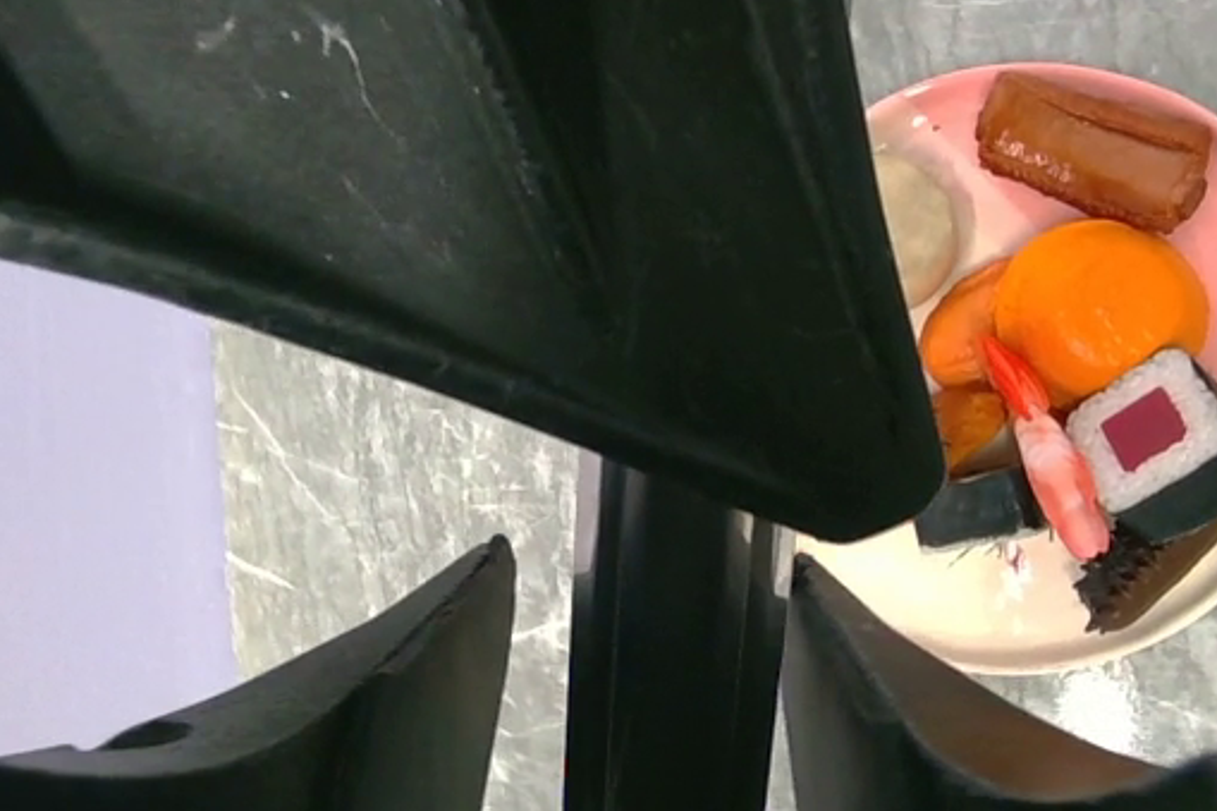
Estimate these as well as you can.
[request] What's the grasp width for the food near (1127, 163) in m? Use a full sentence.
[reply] The physical width of the food near (1127, 163) comes out to 0.03 meters.
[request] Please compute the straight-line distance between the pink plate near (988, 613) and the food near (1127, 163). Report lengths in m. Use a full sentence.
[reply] As the crow flies, the pink plate near (988, 613) to the food near (1127, 163) is 0.16 meters.
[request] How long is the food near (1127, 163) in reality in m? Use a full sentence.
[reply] At its longest, the food near (1127, 163) measures roughly 0.07 meters.
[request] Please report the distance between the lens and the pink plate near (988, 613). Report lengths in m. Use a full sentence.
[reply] Relative to the camera, the pink plate near (988, 613) sits at a depth of 0.33 meters.
